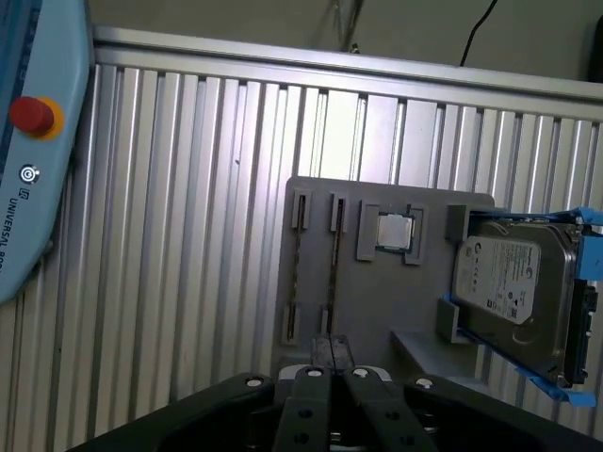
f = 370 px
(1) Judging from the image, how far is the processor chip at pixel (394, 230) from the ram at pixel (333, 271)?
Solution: 71 millimeters
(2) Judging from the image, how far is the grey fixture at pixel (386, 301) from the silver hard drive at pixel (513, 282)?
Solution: 125 millimeters
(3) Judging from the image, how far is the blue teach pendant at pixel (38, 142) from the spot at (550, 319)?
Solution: 418 millimeters
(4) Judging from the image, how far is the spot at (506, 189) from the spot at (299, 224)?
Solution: 213 millimeters
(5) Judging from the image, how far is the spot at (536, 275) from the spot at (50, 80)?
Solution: 413 millimeters
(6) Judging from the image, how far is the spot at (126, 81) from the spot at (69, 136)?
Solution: 79 millimeters
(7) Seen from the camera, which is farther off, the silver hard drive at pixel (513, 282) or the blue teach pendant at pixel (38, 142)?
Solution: the blue teach pendant
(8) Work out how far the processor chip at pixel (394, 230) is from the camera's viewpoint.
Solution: 357 millimeters
